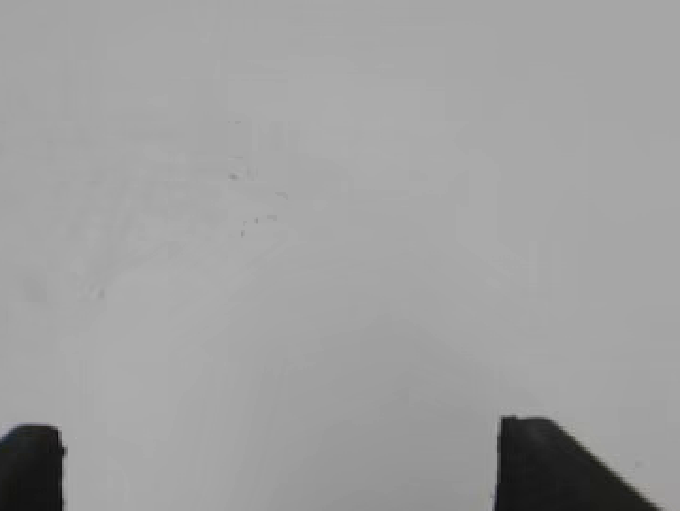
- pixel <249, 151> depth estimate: 48.9 cm
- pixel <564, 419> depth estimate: 39.6 cm
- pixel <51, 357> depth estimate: 40.5 cm
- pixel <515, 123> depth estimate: 50.9 cm
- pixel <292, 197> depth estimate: 47.0 cm
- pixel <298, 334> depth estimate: 41.7 cm
